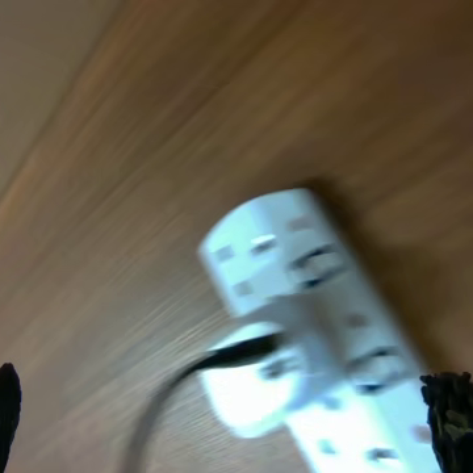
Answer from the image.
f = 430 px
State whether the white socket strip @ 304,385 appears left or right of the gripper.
Right.
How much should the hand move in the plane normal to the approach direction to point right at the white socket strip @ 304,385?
It's 3.2cm to the right and 5.6cm down.
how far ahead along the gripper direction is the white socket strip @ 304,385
The white socket strip @ 304,385: 6.0cm.
